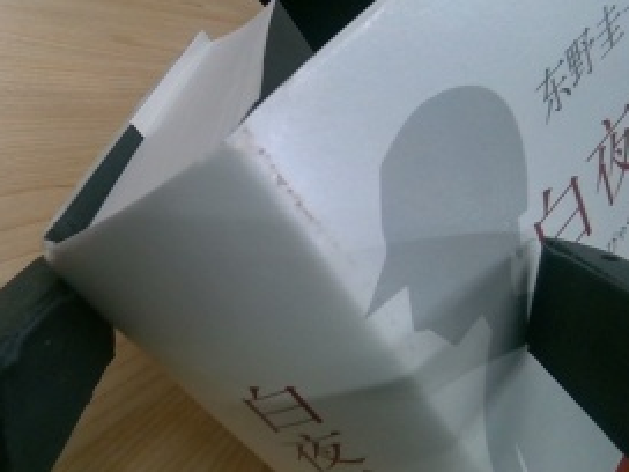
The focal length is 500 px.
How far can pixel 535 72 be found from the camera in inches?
3.68

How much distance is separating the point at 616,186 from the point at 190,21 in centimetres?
33.4

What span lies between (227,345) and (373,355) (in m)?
0.021

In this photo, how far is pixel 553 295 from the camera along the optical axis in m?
0.083

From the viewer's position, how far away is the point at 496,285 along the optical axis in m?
0.083

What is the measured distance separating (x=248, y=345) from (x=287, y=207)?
23mm

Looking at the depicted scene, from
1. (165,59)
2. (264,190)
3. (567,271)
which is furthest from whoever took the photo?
(165,59)

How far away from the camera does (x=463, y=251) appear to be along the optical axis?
84 millimetres

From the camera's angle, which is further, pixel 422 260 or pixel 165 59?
pixel 165 59

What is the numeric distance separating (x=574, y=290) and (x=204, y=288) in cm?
5.5

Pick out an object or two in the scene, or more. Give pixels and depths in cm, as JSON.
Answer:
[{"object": "book", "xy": [424, 190], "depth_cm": 7.1}]

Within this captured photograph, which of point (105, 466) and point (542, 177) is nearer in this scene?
point (542, 177)

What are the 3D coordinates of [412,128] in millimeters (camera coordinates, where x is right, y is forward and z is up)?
(13, 69, 15)

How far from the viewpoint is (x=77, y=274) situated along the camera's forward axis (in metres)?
0.075

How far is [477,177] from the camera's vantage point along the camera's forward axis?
0.279 ft

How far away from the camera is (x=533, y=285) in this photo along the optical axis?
0.295ft

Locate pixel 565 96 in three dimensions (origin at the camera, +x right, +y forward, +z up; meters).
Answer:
(0.047, 0.100, 0.027)

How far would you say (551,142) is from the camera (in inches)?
3.88
